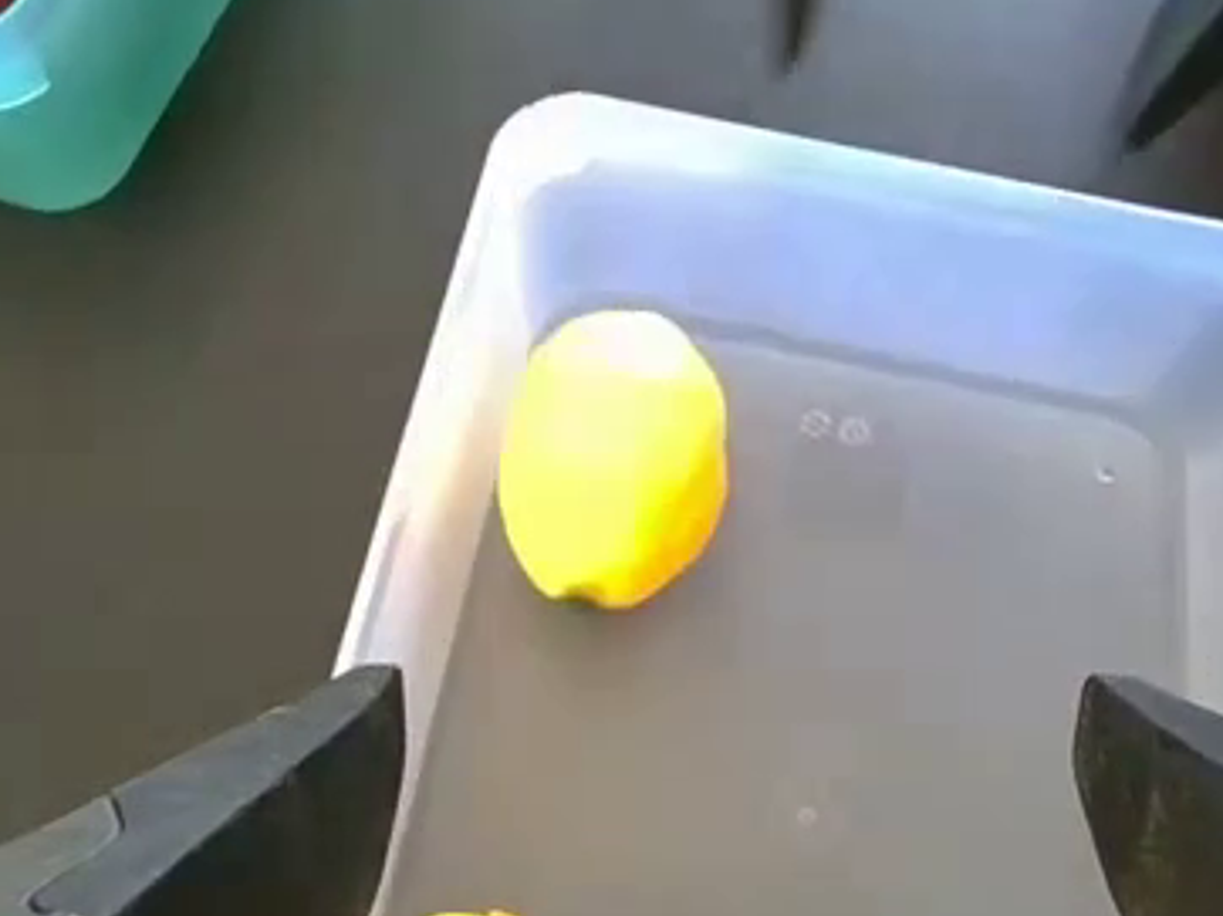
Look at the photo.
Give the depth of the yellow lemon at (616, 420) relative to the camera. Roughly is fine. It's about 0.22 m away.
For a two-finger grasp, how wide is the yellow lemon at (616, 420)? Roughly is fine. Around 0.05 m across.
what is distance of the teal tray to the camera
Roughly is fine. 0.24 m.
